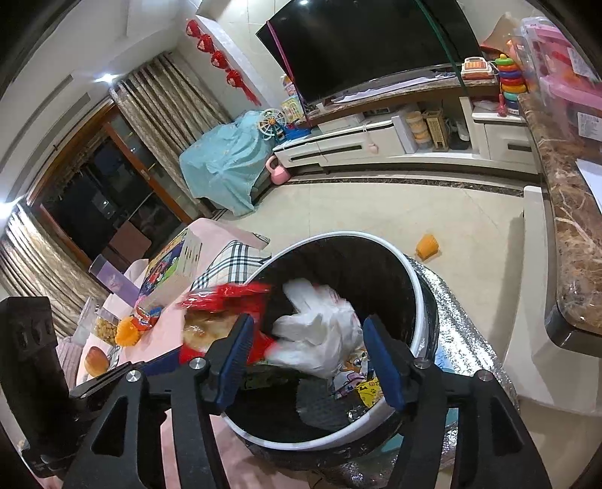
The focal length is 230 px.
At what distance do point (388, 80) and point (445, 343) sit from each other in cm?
120.7

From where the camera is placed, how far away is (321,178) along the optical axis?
1.62m

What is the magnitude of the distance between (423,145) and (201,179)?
1.93 meters

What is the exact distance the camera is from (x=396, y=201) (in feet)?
3.35

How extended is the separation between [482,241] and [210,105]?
292.2 centimetres

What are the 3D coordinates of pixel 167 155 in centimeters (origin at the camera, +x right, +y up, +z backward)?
(-153.8, 114.8, -205.1)

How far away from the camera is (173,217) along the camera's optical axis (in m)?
3.29

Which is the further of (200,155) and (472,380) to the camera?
(200,155)

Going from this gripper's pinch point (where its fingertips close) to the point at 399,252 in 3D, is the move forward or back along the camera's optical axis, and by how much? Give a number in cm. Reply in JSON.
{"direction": "forward", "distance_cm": 3.8}

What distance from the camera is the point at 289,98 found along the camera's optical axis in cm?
141.7

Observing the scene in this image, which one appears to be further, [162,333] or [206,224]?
[206,224]

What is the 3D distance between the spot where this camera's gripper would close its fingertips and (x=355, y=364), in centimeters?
11.4

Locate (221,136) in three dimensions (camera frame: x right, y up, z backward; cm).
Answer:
(-81.0, 116.5, -189.0)

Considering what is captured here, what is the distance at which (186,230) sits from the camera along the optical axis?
1.707ft

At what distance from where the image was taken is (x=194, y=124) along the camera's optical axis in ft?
7.01

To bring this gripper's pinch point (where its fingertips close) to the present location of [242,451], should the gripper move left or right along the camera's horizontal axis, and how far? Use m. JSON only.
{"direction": "left", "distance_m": 0.057}

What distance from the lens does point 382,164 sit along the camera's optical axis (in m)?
1.20

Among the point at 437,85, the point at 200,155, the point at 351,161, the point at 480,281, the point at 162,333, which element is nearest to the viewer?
the point at 162,333

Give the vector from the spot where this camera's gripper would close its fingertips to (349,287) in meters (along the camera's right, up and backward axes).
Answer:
(0.048, 0.004, -0.128)

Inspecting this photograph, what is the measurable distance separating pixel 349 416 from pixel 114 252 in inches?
159.72

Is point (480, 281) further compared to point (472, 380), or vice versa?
point (480, 281)

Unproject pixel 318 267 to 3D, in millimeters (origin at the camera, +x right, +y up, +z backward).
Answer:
(14, -10, -262)

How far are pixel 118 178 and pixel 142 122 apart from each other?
1305 millimetres

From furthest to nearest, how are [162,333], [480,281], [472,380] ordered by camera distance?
1. [480,281]
2. [162,333]
3. [472,380]

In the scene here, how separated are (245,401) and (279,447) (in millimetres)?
79

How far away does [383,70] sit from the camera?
846mm

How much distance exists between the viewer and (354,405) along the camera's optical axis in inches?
7.04
